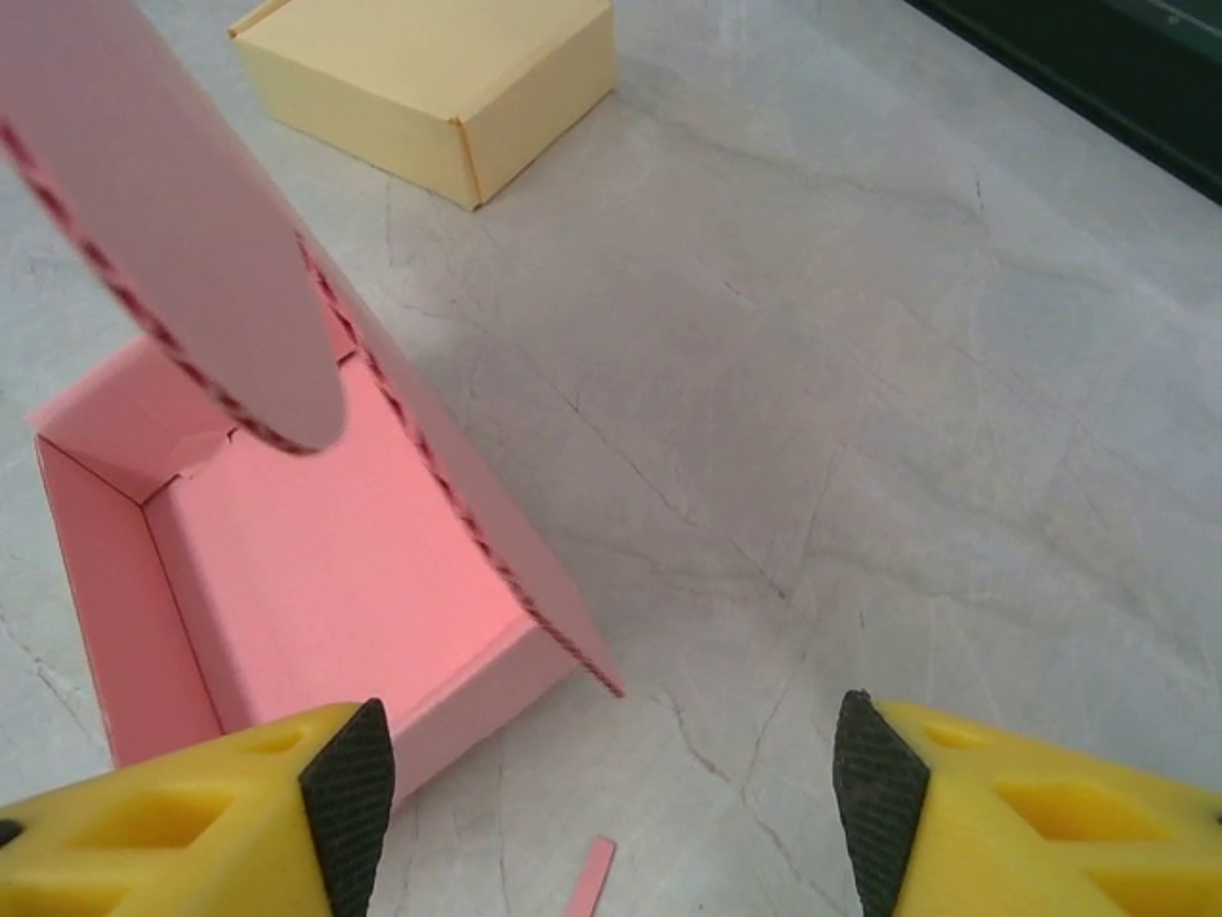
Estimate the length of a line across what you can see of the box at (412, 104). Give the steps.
Real span ≈ 16.6 cm
Edge pixels: (264, 104), (594, 104)
Apparent span = 594 − 264 = 330 px
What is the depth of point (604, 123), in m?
0.354
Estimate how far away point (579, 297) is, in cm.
29.6
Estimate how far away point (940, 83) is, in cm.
34.7
